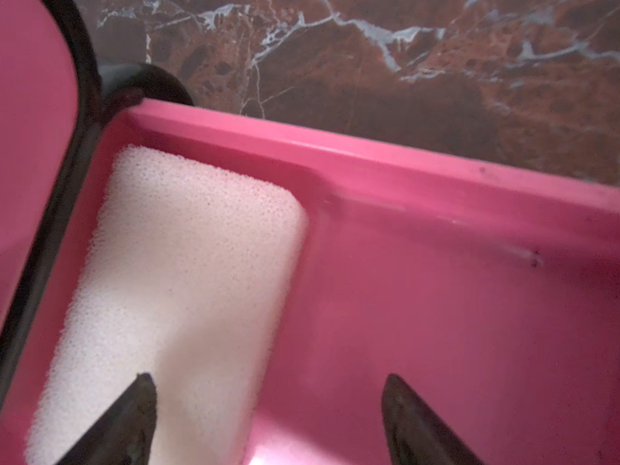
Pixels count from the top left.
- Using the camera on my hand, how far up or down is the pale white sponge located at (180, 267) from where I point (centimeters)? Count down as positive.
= -2.8
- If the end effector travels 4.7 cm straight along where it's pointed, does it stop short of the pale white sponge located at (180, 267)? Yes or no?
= No.
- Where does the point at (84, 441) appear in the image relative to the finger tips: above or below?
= Below.
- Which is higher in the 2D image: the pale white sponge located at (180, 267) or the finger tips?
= The pale white sponge located at (180, 267).
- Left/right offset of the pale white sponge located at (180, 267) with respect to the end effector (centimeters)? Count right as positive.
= -2.9
